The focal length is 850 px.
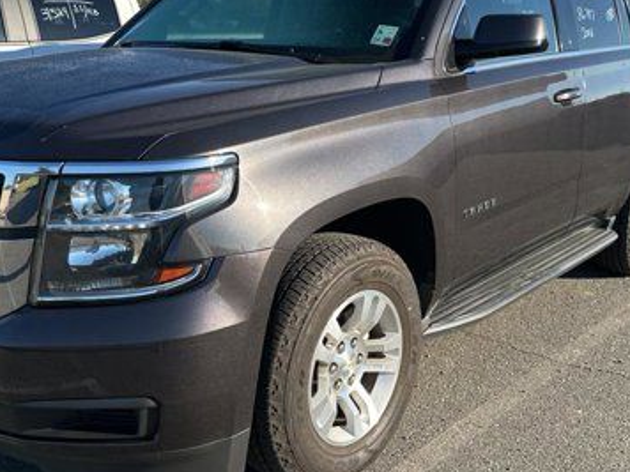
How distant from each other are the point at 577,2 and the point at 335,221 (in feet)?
7.33

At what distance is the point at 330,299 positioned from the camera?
8.69 ft

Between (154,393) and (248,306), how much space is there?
1.14 ft

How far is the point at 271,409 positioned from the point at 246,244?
0.54 metres

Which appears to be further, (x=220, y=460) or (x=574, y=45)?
(x=574, y=45)

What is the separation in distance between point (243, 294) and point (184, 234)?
241mm

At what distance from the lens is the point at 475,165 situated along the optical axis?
3343mm

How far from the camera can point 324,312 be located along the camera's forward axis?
2.65m

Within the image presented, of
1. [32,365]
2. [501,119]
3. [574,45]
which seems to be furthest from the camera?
[574,45]

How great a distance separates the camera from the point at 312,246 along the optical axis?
2.71m

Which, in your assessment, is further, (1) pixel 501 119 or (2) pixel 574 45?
(2) pixel 574 45

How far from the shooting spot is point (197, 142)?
2.33 metres

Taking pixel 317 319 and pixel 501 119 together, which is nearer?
pixel 317 319

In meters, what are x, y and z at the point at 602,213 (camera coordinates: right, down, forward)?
(1.66, -0.13, 4.86)

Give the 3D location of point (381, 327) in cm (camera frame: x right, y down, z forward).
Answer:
(24, 33, 304)

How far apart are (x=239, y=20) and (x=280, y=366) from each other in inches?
76.4

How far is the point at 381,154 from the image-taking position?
2.86 metres

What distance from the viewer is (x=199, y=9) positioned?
4145 millimetres

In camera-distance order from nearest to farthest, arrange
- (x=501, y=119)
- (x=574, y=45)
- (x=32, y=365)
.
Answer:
(x=32, y=365) → (x=501, y=119) → (x=574, y=45)

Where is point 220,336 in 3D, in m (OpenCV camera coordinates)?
(-0.26, 0.27, 2.32)

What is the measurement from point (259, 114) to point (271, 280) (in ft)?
1.69

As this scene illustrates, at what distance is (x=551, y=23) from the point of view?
13.5 feet

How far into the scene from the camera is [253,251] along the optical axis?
238 centimetres
